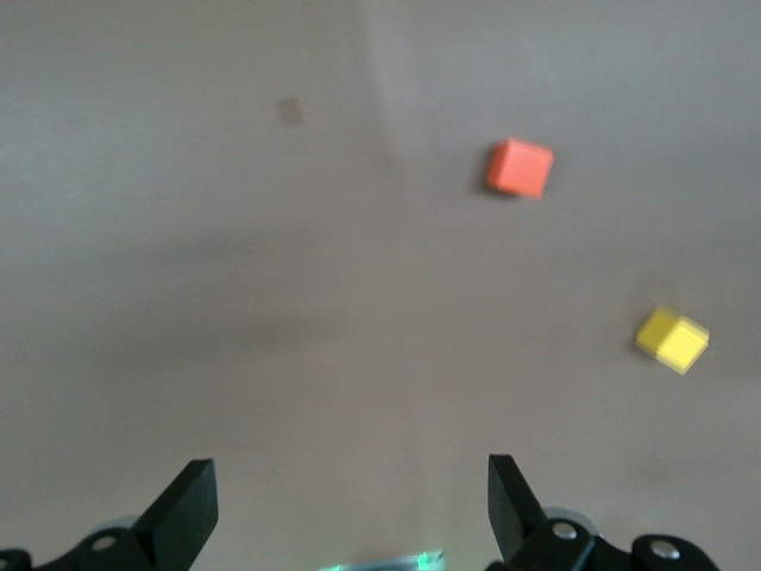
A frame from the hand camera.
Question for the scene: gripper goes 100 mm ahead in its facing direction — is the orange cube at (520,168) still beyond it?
yes
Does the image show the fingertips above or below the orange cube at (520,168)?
below
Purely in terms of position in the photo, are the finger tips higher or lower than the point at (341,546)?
higher
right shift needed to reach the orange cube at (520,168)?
yes
